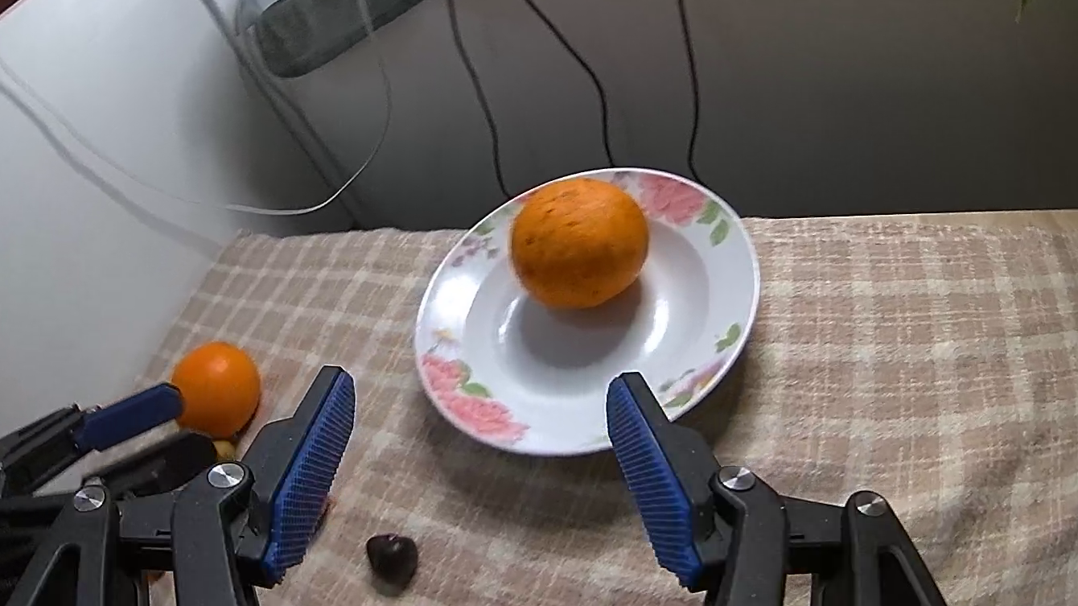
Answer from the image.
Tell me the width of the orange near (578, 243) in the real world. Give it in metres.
0.067 m
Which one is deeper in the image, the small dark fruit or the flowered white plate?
the flowered white plate
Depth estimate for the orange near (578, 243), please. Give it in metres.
0.222 m
